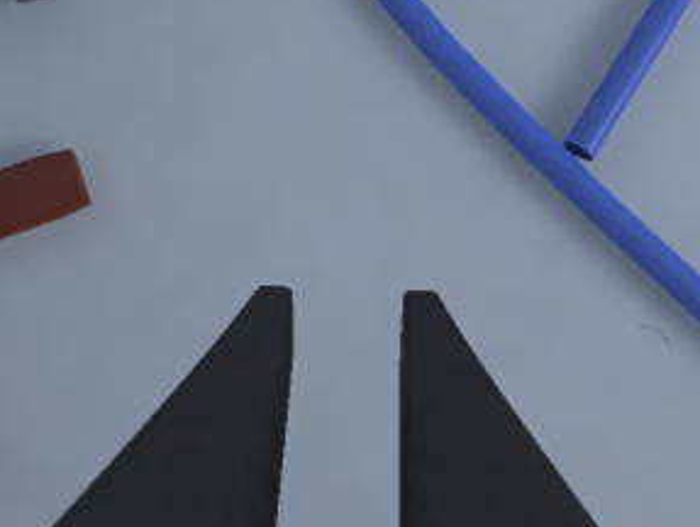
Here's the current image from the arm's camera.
(1) distance camera the plug near <6, 201>
[cm] No need to be exact. Number only.
Solution: 17
(2) Pixel <123, 69> — depth? [cm] No need to be exact. Number only.
Solution: 18
(3) What's the distance from my viewpoint to pixel <318, 354>? [cm] No need to be exact. Number only.
Solution: 18
(4) What distance separates pixel <135, 274> from the camera? [cm] No need to be exact. Number only.
Solution: 17
(5) distance from camera to pixel <571, 276>? [cm] No need to be exact. Number only.
Solution: 18
